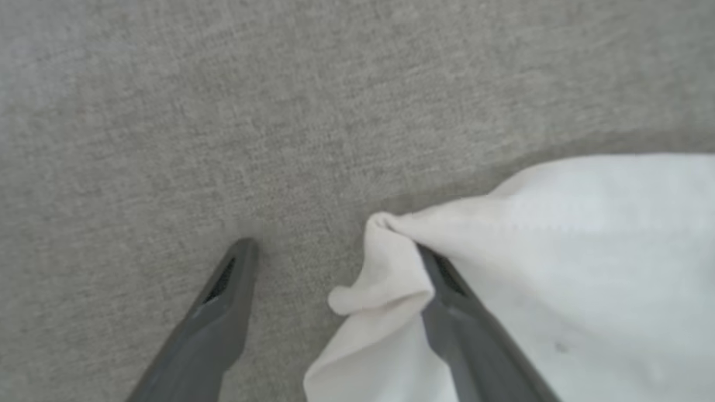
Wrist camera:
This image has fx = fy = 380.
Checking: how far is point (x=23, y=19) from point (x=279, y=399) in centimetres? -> 15.2
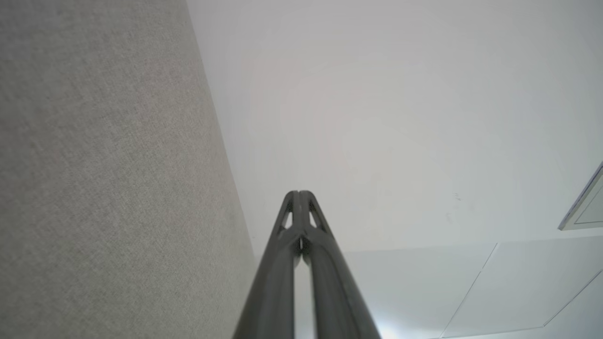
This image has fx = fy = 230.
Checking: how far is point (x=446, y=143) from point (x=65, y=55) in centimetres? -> 68.8
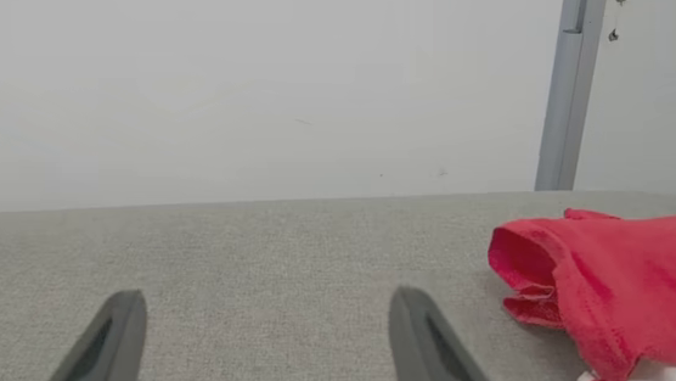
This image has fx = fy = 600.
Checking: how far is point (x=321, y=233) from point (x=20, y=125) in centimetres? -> 39.8
